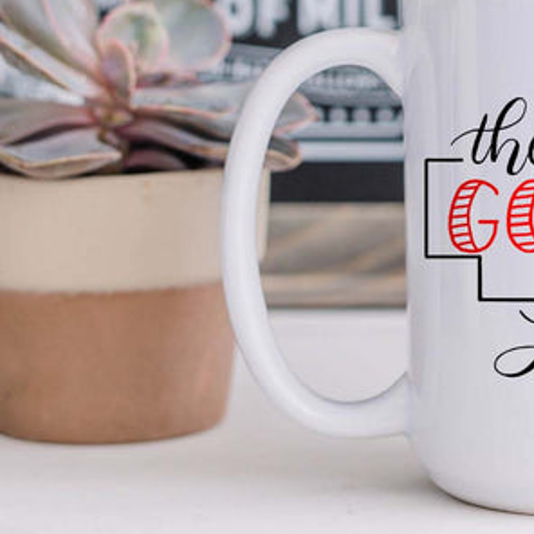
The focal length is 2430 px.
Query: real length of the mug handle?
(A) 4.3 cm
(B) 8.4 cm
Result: B
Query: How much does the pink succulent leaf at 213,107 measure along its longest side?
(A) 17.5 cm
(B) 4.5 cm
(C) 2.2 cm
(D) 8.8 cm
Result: B
